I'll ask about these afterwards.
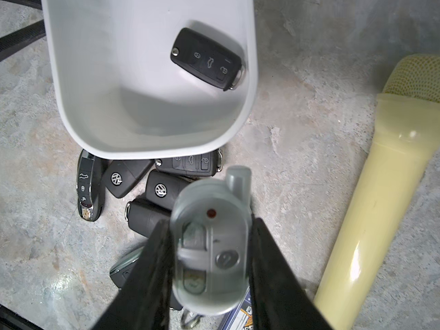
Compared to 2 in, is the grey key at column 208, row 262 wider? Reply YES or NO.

NO

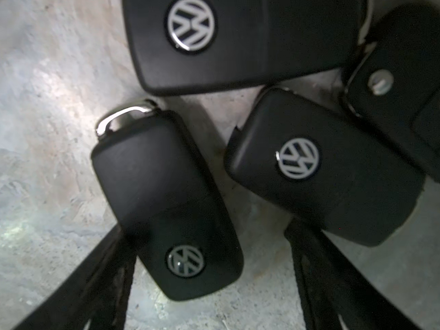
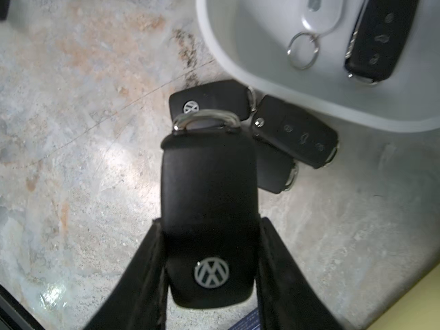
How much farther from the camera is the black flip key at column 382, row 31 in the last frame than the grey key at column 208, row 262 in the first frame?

3.3 in

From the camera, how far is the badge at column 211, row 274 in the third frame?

3.0 in

